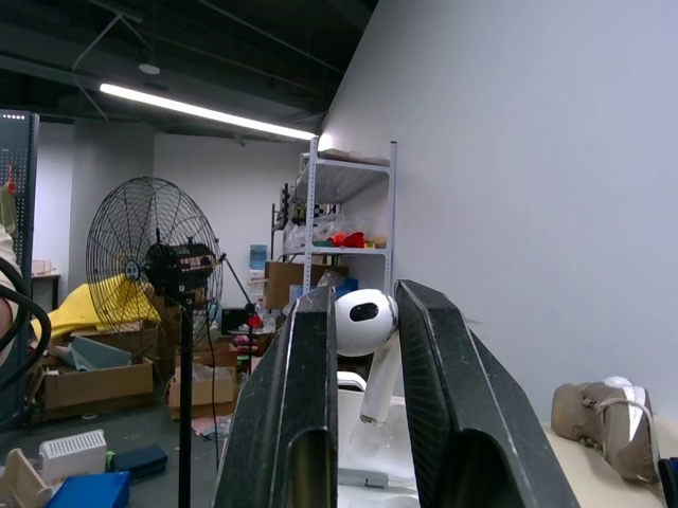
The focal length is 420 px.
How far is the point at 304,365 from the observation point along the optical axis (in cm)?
6.6

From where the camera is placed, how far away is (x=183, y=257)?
121.3 cm

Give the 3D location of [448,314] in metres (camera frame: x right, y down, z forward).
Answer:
(0.022, 0.011, 0.077)

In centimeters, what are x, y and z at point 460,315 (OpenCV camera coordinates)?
(2.4, 1.1, 7.7)

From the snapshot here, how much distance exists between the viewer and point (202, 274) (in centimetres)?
128.3

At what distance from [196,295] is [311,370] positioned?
1.29 meters

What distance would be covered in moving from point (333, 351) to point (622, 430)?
27.72 inches

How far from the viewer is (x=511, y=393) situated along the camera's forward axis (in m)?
0.06

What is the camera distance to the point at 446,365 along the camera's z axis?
0.07m

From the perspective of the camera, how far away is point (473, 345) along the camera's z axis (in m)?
0.07

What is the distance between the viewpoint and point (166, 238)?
129.0cm

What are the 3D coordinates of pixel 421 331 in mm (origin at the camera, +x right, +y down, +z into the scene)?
(16, 14, 76)

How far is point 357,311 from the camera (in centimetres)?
10.6

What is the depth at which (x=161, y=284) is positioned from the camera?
1220 millimetres
